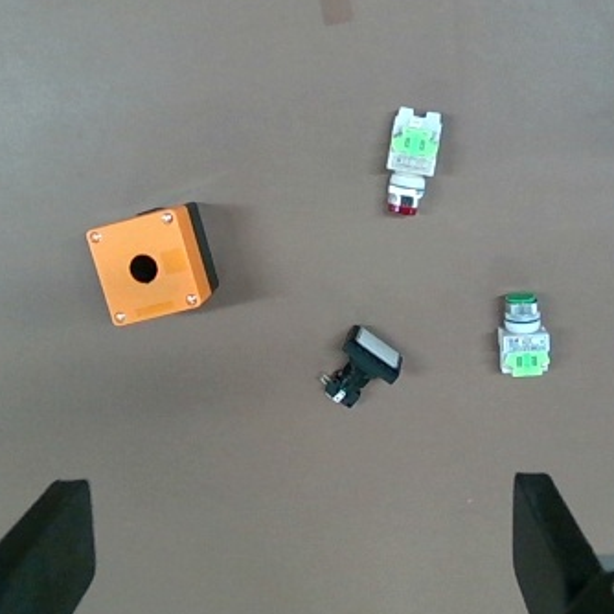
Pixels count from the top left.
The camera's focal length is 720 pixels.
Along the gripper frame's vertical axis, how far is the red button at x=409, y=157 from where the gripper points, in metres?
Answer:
0.079m up
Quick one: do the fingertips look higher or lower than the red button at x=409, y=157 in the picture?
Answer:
lower
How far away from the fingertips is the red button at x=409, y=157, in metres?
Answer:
roughly 0.411m
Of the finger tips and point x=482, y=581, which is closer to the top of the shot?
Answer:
the finger tips
